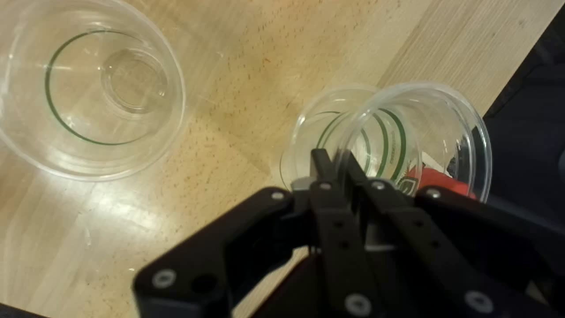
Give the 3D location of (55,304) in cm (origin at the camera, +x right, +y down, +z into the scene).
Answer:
(-21.4, 13.9, 30.1)

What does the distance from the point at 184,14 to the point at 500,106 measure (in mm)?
1502

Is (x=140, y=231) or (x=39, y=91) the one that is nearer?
(x=39, y=91)

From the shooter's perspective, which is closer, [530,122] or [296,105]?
[296,105]

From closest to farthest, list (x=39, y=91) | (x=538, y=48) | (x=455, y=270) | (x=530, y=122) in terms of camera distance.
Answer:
1. (x=455, y=270)
2. (x=39, y=91)
3. (x=530, y=122)
4. (x=538, y=48)

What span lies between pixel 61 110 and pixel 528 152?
4.368 feet

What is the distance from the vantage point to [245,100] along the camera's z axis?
286mm

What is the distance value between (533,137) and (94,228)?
1358mm

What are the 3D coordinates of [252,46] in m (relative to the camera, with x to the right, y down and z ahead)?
(-0.028, -0.093, 0.275)

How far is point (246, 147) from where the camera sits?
298mm

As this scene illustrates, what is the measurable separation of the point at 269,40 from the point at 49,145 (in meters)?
0.201

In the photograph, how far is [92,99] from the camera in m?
0.261

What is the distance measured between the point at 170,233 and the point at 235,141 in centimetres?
10.8

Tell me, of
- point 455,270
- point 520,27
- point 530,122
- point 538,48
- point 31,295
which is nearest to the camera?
point 455,270

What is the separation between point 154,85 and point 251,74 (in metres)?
0.082

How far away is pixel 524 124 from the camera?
1214 millimetres

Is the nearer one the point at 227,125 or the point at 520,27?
the point at 227,125

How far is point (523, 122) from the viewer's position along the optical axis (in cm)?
122.4

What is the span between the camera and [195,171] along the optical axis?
0.966 ft

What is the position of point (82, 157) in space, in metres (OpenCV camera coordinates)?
(-0.170, 0.002, 0.271)

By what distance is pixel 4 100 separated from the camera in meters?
0.249

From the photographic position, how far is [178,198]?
0.298 meters

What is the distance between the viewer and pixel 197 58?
26.9cm
